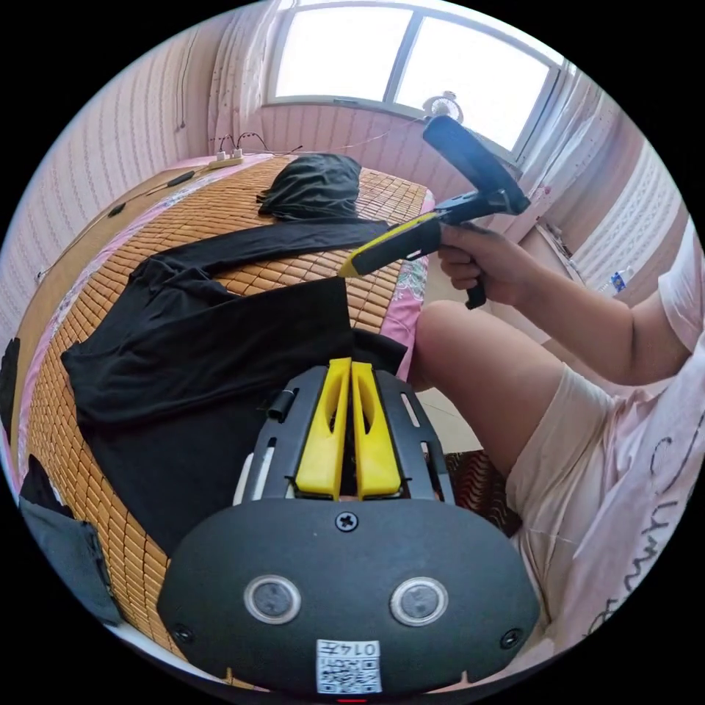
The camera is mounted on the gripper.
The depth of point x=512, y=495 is 20 centimeters.
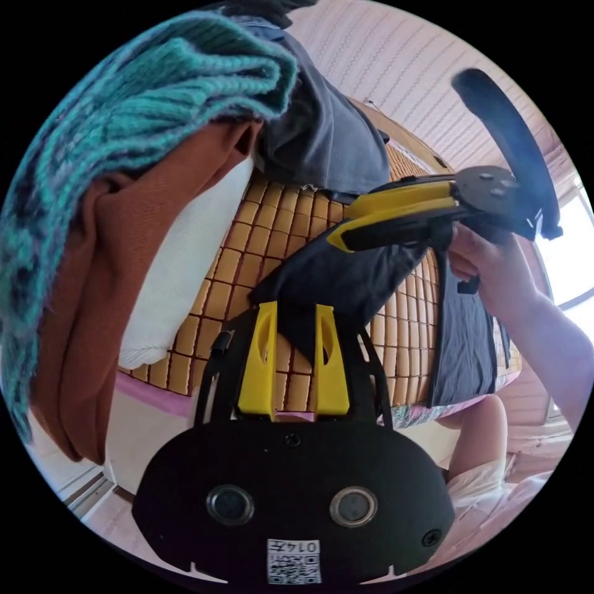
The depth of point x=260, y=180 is 21 centimeters.
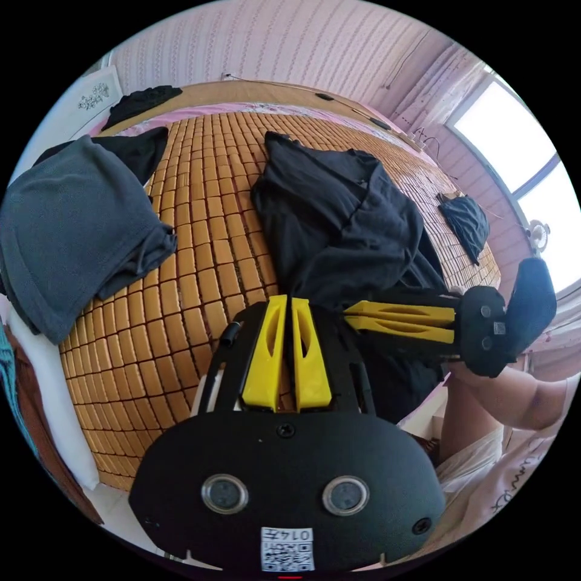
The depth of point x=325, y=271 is 19 centimeters.
